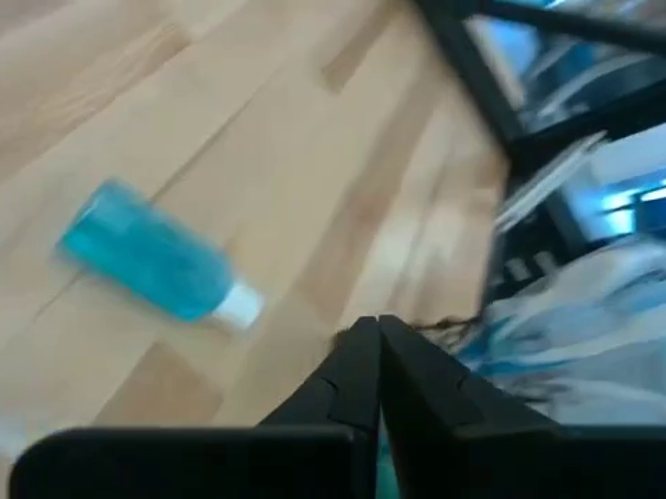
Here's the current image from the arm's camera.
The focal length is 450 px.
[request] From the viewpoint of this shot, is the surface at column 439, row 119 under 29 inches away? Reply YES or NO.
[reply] YES
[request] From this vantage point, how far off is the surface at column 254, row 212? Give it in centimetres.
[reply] about 26.5 centimetres
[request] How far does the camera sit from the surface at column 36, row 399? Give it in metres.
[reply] about 0.169 metres
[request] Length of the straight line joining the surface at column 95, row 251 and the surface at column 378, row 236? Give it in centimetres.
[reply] about 20.7 centimetres
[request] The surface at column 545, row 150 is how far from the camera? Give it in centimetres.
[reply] about 53.4 centimetres
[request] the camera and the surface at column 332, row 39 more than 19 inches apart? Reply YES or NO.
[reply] NO
